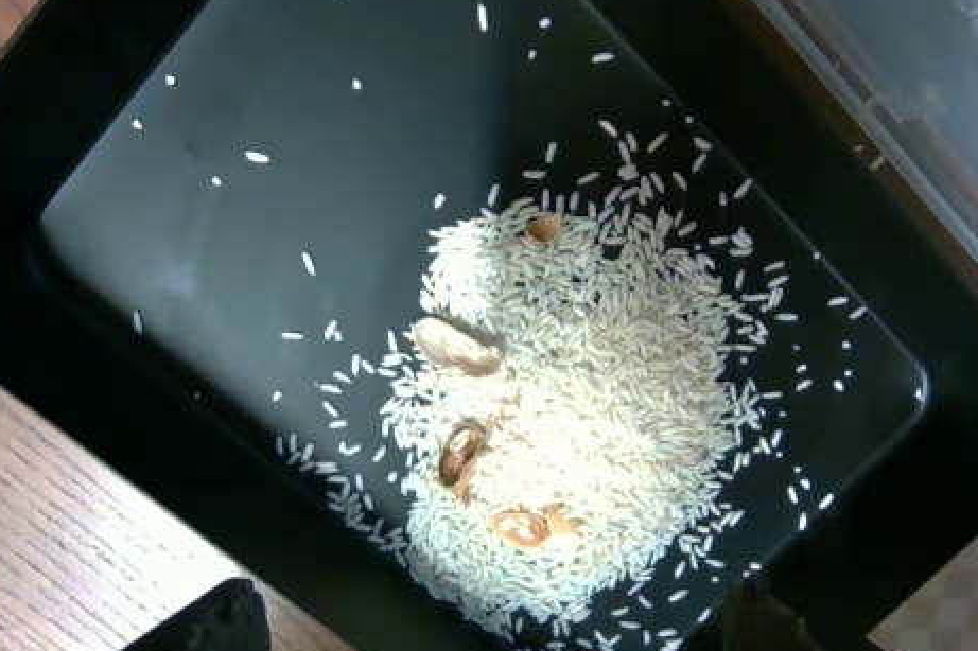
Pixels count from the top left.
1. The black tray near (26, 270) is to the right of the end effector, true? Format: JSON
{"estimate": false}
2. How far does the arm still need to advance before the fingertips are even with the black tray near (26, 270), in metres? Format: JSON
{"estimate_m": 0.121}
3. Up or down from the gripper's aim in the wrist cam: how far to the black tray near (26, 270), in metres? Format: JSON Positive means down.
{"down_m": -0.011}
